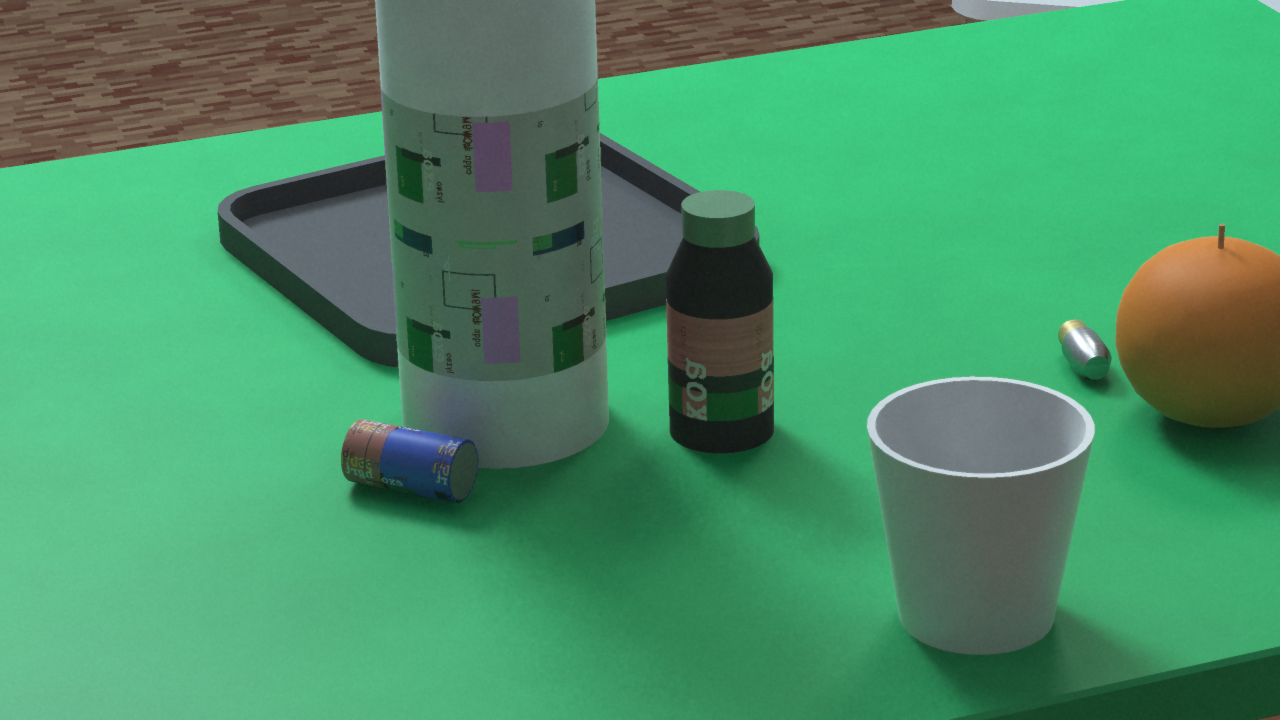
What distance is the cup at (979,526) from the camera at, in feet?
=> 3.7 feet
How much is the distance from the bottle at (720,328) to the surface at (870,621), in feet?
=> 0.5 feet
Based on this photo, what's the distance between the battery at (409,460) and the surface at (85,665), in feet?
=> 0.6 feet
